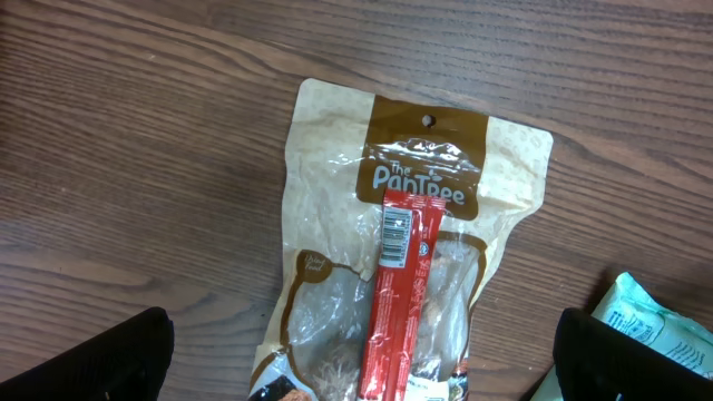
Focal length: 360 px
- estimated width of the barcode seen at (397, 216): 14 mm
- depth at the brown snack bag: 202 mm
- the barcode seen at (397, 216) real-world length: 32 mm
